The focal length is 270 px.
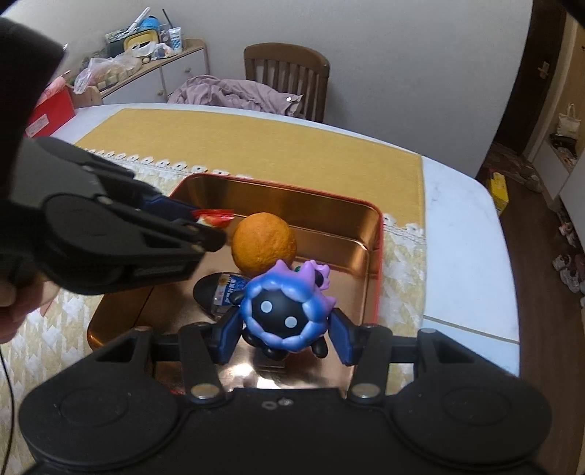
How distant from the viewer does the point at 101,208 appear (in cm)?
10.0

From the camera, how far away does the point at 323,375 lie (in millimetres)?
187

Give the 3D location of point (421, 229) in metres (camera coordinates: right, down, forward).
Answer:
(0.153, -0.024, 0.282)

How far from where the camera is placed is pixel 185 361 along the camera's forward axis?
69 mm

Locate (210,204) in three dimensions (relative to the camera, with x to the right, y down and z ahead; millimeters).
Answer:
(-78, -47, 269)

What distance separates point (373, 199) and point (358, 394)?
284 millimetres

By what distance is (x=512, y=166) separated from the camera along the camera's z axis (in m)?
1.70

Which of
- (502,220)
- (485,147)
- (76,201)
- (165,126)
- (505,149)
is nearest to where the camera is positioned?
(76,201)

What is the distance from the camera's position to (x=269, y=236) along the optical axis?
20.1cm

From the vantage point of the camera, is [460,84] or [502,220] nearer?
[460,84]

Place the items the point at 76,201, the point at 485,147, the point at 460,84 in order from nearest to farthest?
the point at 76,201 → the point at 460,84 → the point at 485,147

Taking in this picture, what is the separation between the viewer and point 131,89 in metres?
0.68

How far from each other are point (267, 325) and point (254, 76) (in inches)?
45.91

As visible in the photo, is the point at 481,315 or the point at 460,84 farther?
the point at 460,84

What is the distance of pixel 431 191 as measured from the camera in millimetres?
328

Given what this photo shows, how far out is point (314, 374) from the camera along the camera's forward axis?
18.8 centimetres

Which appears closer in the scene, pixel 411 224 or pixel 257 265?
pixel 257 265

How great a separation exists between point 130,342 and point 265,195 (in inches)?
7.38

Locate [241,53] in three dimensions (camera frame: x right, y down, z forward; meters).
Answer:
(-0.191, -0.838, 0.928)

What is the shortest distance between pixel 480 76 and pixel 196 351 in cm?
115.4

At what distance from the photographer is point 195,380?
0.06 metres

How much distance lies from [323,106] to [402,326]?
32.48 inches

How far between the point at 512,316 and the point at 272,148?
37.7cm
